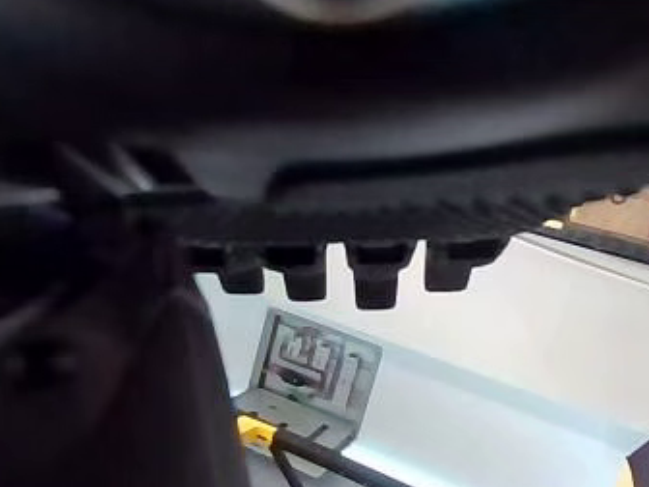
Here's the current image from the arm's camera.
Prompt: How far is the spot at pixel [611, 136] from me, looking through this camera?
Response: About 5.9 cm.

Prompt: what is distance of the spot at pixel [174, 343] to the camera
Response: About 5.8 cm.

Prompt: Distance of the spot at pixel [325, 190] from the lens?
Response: About 6.5 cm.

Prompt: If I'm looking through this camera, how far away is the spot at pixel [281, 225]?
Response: About 7.1 cm.

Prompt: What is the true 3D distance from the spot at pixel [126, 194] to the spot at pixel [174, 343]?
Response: About 1.6 cm.

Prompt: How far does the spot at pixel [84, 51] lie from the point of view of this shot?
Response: About 5.2 cm.

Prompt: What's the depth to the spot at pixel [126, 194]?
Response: About 5.9 cm.

